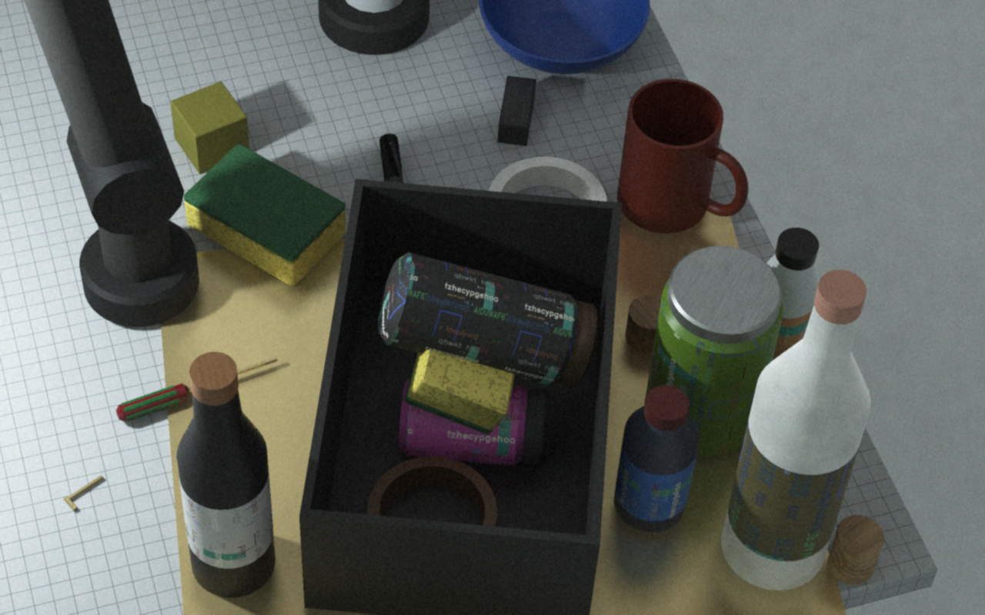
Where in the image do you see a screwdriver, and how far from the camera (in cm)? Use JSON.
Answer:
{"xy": [166, 397], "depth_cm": 161.4}

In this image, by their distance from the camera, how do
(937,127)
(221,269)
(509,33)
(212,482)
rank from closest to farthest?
(212,482)
(221,269)
(509,33)
(937,127)

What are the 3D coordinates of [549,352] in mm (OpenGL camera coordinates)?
(40, -32, -1537)

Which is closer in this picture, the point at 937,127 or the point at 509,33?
the point at 509,33

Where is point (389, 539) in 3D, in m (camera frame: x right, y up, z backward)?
(-0.069, -0.155, -1.441)

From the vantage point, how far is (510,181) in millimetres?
1751

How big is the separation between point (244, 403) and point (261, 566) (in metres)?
0.162

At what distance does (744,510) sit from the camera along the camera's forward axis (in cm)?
149.7

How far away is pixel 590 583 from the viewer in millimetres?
1463

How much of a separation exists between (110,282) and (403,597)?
35.3 centimetres

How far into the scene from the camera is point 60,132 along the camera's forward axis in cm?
179.4

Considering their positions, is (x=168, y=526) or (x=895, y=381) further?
(x=895, y=381)

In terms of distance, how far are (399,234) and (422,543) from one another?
299 millimetres

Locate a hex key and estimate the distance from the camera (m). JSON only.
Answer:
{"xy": [81, 491], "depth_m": 1.574}

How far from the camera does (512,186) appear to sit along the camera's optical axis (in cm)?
175.8

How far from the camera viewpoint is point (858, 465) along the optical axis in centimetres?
161.9

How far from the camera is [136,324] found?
1.661 m

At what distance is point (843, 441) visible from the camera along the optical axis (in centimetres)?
140.5

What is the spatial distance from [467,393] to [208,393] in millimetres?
234
